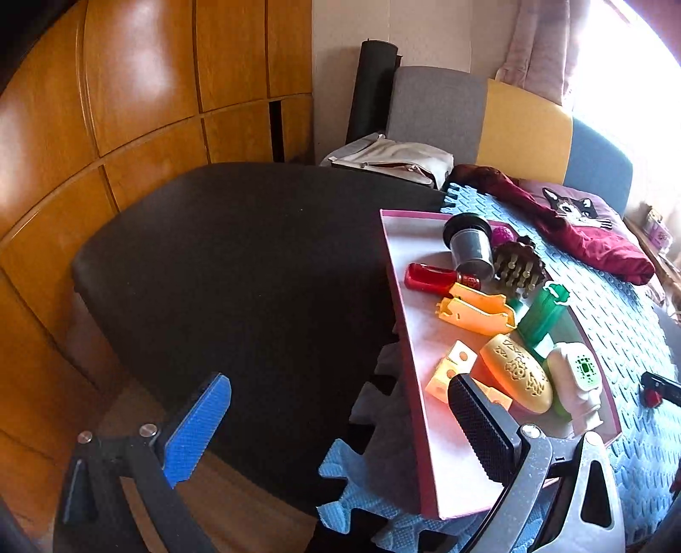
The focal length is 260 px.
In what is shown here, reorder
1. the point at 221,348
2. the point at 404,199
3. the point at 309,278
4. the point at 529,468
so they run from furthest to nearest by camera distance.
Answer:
1. the point at 404,199
2. the point at 309,278
3. the point at 221,348
4. the point at 529,468

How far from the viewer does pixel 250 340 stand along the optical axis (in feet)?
0.732

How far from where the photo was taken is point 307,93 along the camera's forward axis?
1.077m

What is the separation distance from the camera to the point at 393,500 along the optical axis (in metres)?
0.122

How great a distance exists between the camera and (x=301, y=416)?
0.173 metres

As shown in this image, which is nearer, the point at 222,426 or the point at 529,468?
the point at 529,468

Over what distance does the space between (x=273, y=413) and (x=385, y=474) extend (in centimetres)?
9.0

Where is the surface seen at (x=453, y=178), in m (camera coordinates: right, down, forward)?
(0.364, -0.376, 0.710)

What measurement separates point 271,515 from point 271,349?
5.34 inches

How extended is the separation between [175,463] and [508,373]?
7.75 inches

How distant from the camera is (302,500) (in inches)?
5.08

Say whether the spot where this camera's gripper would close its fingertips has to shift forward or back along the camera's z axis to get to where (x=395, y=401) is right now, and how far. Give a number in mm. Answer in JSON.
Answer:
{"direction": "forward", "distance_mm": 42}

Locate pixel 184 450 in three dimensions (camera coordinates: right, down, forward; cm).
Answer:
(-5.0, 5.0, 6.3)

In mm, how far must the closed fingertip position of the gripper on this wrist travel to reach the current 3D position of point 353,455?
70

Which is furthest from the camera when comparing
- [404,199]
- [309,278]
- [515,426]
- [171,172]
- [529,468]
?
[171,172]

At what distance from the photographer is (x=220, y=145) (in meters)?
0.780

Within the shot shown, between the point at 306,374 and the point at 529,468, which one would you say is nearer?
the point at 529,468

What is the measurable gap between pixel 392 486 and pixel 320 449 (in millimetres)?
54

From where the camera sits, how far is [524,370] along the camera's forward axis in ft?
0.486

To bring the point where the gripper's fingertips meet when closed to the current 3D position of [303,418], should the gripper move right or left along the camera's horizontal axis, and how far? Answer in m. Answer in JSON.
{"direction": "left", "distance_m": 0.025}

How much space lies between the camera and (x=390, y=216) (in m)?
0.298

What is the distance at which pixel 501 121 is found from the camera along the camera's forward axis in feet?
2.209

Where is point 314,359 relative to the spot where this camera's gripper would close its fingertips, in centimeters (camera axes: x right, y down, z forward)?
(-1.9, 1.6, 7.8)

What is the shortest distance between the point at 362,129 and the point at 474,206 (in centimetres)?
84.8

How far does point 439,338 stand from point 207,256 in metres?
0.296

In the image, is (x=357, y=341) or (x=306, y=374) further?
(x=357, y=341)

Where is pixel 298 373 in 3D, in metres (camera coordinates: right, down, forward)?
(-0.031, 0.060, 0.199)
